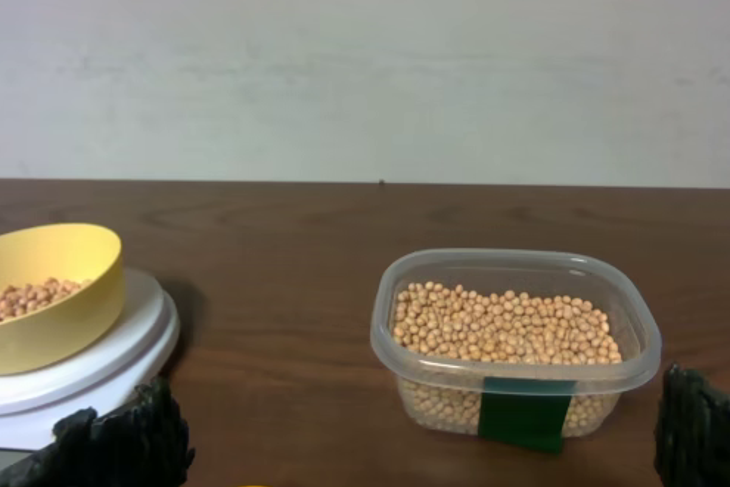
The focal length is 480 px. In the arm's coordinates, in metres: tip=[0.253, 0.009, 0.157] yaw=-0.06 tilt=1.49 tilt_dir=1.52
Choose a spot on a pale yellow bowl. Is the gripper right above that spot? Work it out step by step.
Pale yellow bowl: at (68, 251)
Going straight down, the gripper lands: below the image
Error right in the image ≈ -0.248 m
Error up in the image ≈ 0.229 m
Image right, in the arm's axes = (cos(yaw), sin(yaw)) = (cos(-0.06), sin(-0.06)) = (0.998, -0.060)
Image up, in the arm's axes = (-sin(yaw), cos(yaw)) = (0.060, 0.998)
Move = error right * image right + error up * image up = -0.248 * (0.998, -0.060) + 0.229 * (0.060, 0.998) = (-0.234, 0.243) m
Target = tip + move = (0.253, 0.009) + (-0.234, 0.243) = (0.019, 0.252) m
Distance to move = sqrt((-0.234)^2 + 0.243^2) = 0.337 m
Lined up (within 0.02 m)? 0.337 >= 0.02, so no
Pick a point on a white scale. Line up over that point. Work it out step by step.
White scale: at (3, 410)
Going straight down, the gripper lands: below the image
Error right in the image ≈ -0.237 m
Error up in the image ≈ 0.126 m
Image right, in the arm's axes = (cos(yaw), sin(yaw)) = (cos(-0.06), sin(-0.06)) = (0.998, -0.060)
Image up, in the arm's axes = (-sin(yaw), cos(yaw)) = (0.060, 0.998)
Move = error right * image right + error up * image up = -0.237 * (0.998, -0.060) + 0.126 * (0.060, 0.998) = (-0.229, 0.140) m
Target = tip + move = (0.253, 0.009) + (-0.229, 0.140) = (0.024, 0.149) m
Distance to move = sqrt((-0.229)^2 + 0.140^2) = 0.268 m
Lined up to begin with (within 0.02 m)? 0.268 >= 0.02, so no
